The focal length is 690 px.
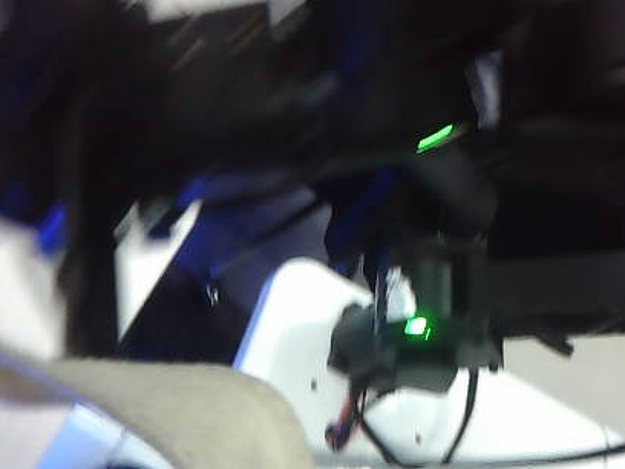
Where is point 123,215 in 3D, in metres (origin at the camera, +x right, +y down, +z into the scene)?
(-0.057, -0.006, 0.209)

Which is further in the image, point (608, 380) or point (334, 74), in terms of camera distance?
point (608, 380)

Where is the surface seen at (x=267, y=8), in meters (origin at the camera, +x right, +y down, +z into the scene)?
(-0.014, -0.068, 0.214)

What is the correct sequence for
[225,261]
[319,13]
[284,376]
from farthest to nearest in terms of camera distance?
1. [225,261]
2. [284,376]
3. [319,13]

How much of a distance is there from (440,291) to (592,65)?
0.223 metres

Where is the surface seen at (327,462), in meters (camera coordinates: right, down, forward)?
(0.010, 0.158, 0.475)

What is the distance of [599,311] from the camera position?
0.353m

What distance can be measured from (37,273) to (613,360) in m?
1.660

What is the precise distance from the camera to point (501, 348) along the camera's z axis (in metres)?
0.392

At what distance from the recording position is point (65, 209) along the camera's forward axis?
0.666ft

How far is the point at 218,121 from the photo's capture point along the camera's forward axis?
20.4 cm

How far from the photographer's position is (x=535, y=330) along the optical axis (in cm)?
37.3

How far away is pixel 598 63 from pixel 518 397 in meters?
0.445

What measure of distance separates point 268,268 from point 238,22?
1.137 m

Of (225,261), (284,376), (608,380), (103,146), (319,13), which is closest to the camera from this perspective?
(319,13)

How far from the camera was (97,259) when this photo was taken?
7.86 inches

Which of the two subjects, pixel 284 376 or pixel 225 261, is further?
pixel 225 261

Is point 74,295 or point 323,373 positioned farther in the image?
point 323,373

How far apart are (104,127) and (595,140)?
13.9 cm

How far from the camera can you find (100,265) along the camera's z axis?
7.86 inches

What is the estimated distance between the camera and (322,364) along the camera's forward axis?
1.634 feet

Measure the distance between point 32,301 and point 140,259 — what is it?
0.070m

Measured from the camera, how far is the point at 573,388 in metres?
1.663
